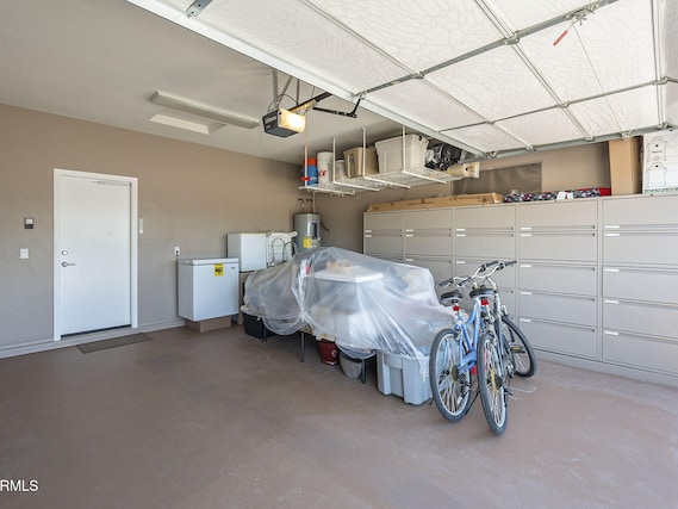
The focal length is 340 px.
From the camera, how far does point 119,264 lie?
4.61m

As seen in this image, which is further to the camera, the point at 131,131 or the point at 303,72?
the point at 131,131

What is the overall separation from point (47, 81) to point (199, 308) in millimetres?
3000

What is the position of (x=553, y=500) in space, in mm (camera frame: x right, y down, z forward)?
(1109, 1271, 1788)

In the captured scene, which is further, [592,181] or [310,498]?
[592,181]

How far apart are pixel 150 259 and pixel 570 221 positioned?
17.2 ft

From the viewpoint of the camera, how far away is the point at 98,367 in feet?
11.5

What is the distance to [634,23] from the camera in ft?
5.53

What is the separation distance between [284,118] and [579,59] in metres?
2.01

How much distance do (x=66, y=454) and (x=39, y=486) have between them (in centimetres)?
27

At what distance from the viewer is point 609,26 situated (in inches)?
68.0

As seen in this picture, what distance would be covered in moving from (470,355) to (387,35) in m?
2.23

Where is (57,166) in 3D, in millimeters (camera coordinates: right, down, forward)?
(-3358, -1051, 4023)

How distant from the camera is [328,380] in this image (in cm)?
325

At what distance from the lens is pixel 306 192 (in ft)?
22.4

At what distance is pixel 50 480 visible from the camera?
1.87 meters

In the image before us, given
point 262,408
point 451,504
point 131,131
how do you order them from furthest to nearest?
point 131,131 > point 262,408 > point 451,504

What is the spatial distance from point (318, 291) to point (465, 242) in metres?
2.10

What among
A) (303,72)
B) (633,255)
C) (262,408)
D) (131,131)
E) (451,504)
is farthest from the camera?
(131,131)

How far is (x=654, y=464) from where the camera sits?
6.85ft

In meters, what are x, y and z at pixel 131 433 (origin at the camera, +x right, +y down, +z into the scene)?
(-1.43, 1.23, 2.34)

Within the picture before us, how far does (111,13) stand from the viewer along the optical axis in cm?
219

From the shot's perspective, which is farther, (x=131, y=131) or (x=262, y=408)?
(x=131, y=131)
